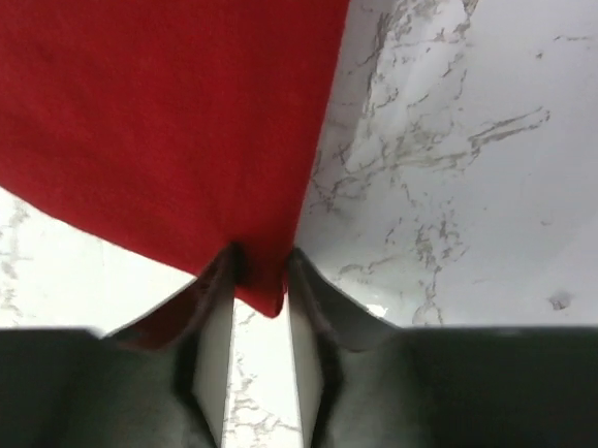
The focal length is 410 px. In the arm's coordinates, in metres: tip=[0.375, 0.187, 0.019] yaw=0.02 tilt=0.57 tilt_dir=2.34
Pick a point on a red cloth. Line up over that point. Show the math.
Red cloth: at (142, 94)
Where the gripper would land: (264, 252)
Offset right in the picture ≈ -0.046 m
Offset up in the picture ≈ 0.056 m
Picture right, in the arm's axes = (cos(yaw), sin(yaw)) = (cos(0.02), sin(0.02)) = (1.000, 0.020)
Picture up, in the arm's axes = (-sin(yaw), cos(yaw)) = (-0.020, 1.000)
Move = offset right · picture right + offset up · picture up = -0.046 · (1.000, 0.020) + 0.056 · (-0.020, 1.000) = (-0.047, 0.055) m
New position = tip + move = (0.375, 0.187) + (-0.047, 0.055) = (0.328, 0.242) m
Distance to move = √((-0.047)² + 0.055²) = 0.072 m
Lined up to begin with (within 0.02 m)? 0.072 ≥ 0.02, so no
